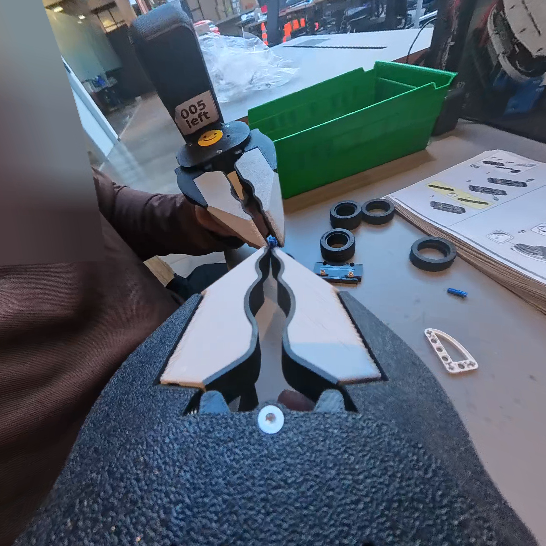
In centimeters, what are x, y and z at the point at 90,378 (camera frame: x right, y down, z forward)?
(-15.4, 8.9, 19.3)

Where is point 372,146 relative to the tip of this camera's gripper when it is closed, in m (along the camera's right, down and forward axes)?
(0.162, -0.191, 0.220)

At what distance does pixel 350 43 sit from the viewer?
80.7 centimetres

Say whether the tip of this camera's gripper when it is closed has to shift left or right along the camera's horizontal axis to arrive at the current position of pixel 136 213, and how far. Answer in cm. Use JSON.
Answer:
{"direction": "left", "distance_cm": 21.8}

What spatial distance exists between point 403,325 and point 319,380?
0.641ft

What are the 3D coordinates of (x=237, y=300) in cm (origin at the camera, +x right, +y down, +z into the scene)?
(-1.4, 1.1, 9.3)

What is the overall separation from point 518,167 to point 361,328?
1.351ft

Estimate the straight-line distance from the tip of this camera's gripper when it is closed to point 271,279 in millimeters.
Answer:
152

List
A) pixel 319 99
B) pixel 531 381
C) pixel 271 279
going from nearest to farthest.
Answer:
1. pixel 531 381
2. pixel 271 279
3. pixel 319 99

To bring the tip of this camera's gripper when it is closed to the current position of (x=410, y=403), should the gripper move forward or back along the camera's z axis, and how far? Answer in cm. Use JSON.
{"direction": "back", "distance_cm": 9.4}

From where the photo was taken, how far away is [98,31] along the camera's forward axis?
175.03 inches

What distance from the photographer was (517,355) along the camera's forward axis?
186mm

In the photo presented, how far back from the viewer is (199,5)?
4251mm

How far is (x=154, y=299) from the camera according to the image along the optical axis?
0.299 m

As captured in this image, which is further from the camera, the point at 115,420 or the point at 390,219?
the point at 390,219

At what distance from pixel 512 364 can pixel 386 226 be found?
0.191 metres

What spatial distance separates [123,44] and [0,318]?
23.193ft

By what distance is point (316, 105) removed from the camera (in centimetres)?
48.2

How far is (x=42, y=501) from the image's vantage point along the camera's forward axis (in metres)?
0.149

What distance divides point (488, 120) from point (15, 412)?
69.1 centimetres

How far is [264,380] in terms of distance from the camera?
0.223 metres

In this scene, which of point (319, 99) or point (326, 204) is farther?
point (319, 99)

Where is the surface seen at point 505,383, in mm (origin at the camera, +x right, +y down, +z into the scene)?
(180, 85, 177)

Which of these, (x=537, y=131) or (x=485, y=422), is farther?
(x=537, y=131)

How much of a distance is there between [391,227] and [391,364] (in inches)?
11.23

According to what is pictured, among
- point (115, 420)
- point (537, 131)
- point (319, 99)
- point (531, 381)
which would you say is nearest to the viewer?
point (115, 420)

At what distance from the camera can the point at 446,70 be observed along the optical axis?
1.394ft
